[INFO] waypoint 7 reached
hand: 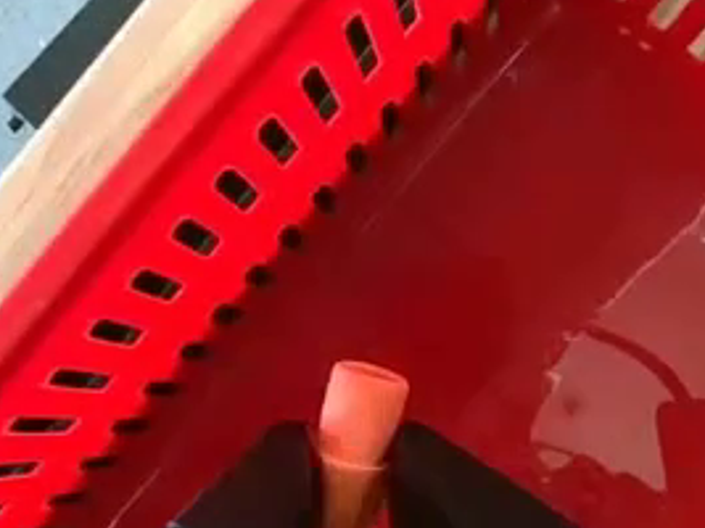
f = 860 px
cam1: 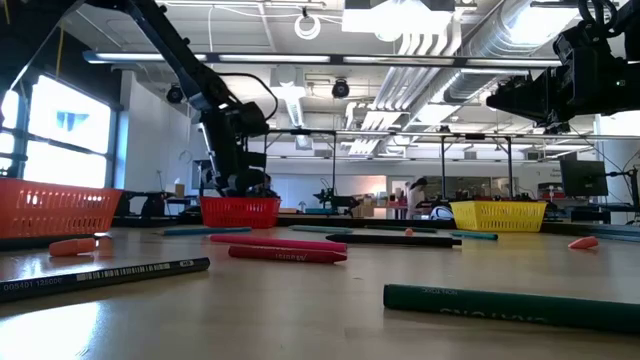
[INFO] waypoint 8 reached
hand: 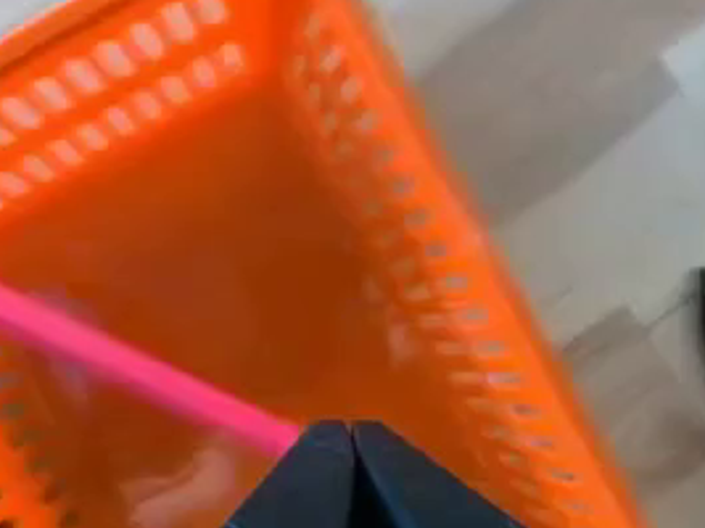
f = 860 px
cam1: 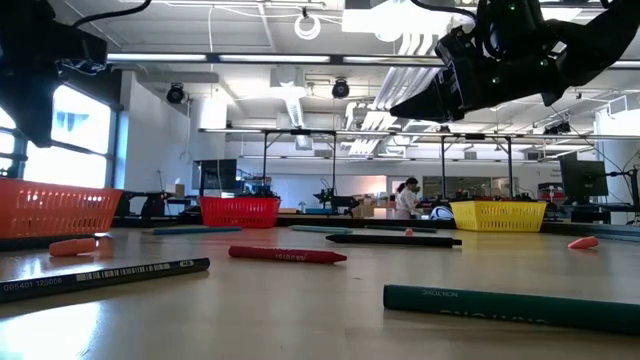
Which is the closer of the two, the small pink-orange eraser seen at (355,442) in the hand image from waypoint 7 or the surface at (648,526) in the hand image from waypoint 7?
The small pink-orange eraser seen at (355,442) in the hand image from waypoint 7
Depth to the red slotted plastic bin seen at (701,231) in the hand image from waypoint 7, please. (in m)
0.128 m
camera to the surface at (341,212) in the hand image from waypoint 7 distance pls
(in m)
0.133 m
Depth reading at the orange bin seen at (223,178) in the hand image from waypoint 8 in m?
0.211 m
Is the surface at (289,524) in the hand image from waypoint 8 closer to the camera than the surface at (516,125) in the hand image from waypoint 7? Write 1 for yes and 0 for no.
1
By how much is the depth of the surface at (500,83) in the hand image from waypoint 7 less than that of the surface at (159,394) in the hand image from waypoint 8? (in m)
0.057 m
